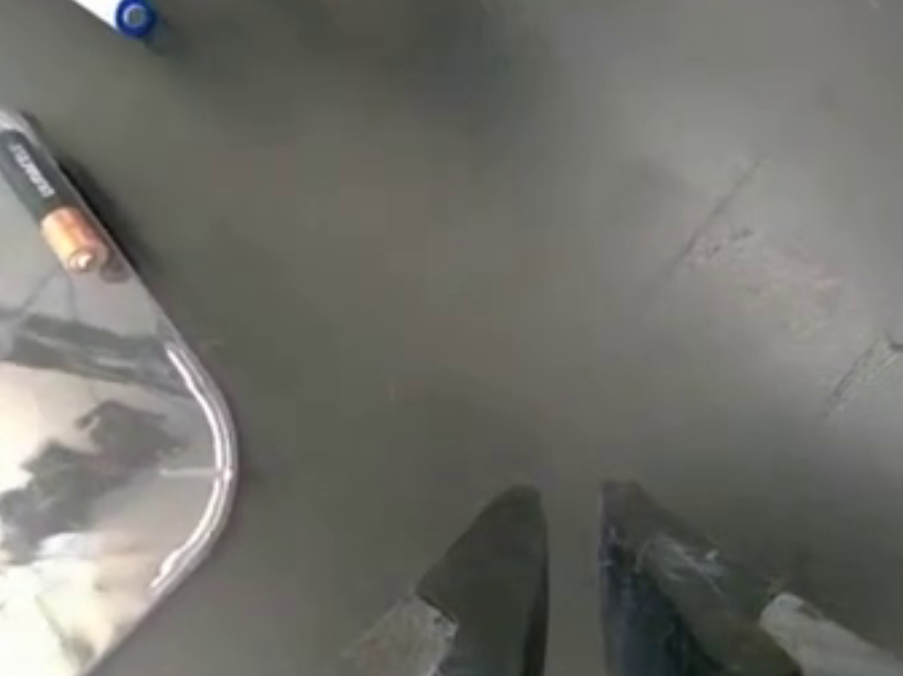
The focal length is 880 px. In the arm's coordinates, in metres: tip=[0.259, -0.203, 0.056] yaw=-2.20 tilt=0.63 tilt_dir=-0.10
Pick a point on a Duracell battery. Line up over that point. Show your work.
Duracell battery: pixel (28, 168)
Spot straight below the gripper: (638, 523)
Gap right in the picture ≈ -0.150 m
Gap up in the picture ≈ 0.087 m
Picture right, in the arm's axes = (cos(yaw), sin(yaw)) = (cos(-2.20), sin(-2.20)) = (-0.589, -0.808)
Picture up, in the arm's axes = (-sin(yaw), cos(yaw)) = (0.808, -0.589)
Move = gap right * picture right + gap up * picture up = -0.150 * (-0.589, -0.808) + 0.087 * (0.808, -0.589) = (0.159, 0.070) m
New position = tip + move = (0.259, -0.203) + (0.159, 0.070) = (0.418, -0.133) m
Length of the move = sqrt(0.159^2 + 0.070^2) = 0.174 m
Lined up before the move (within 0.02 m)? 0.174 >= 0.02, so no
